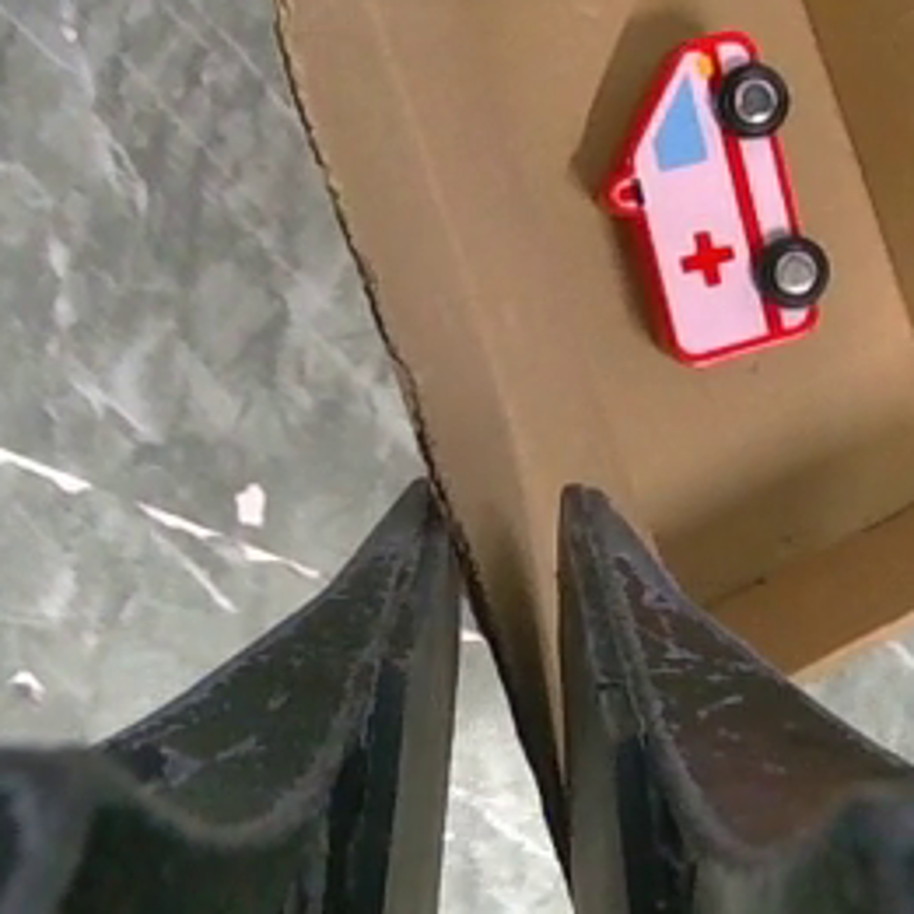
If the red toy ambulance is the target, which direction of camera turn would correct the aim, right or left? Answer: right
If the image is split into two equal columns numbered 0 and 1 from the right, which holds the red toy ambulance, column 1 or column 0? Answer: column 0
